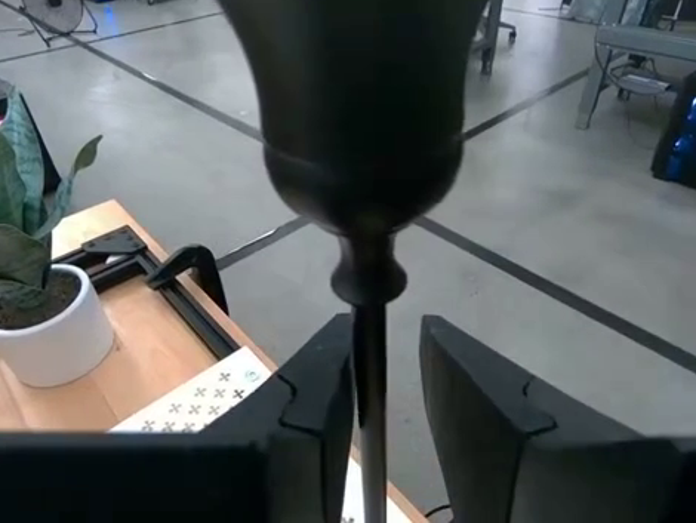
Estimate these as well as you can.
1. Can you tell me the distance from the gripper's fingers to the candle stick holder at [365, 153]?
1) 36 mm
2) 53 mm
2
